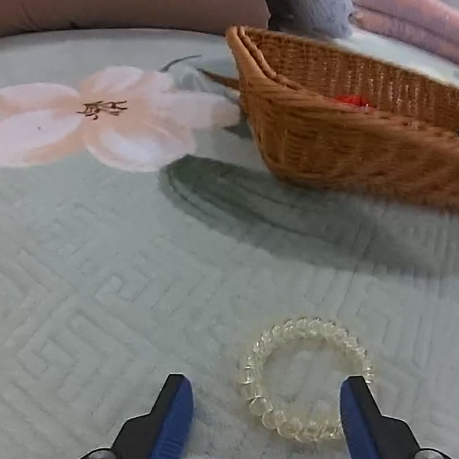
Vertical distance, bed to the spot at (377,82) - 4.0 centimetres.
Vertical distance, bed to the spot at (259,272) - 0.0 centimetres.
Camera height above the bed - 12.3 centimetres.
